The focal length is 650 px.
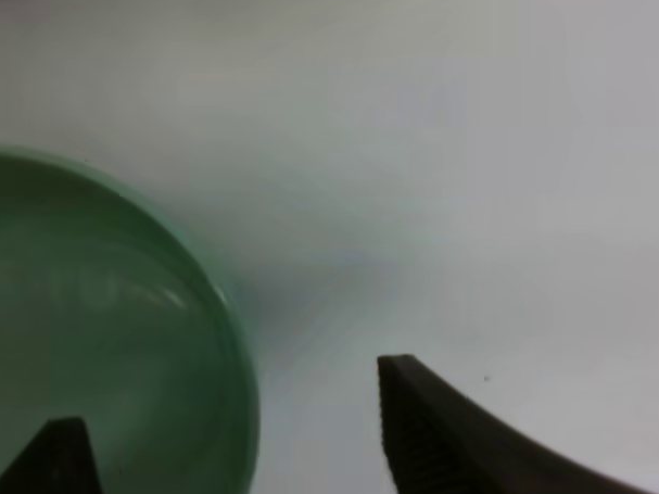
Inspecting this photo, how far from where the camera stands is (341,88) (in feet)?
0.581

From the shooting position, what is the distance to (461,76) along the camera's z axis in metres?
0.174

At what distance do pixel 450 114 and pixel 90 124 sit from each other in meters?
0.099

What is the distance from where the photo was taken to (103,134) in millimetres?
183

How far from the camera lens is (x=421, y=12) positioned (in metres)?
0.174

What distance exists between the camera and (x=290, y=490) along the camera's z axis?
180mm

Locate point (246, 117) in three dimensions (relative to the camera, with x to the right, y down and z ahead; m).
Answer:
(-0.023, -0.035, 0.179)

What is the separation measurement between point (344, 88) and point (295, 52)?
1.6 centimetres

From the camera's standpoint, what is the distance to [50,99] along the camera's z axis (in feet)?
0.606

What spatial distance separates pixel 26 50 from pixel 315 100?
82mm

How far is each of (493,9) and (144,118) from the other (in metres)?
0.098

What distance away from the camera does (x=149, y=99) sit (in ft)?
0.594

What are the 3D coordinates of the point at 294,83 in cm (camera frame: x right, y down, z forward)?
(-0.9, -4.4, 17.8)

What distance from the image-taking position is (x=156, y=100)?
181mm

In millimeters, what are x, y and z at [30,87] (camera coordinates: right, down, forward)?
(-84, -45, 185)

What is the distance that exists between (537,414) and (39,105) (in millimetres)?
160

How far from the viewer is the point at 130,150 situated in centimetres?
18.2
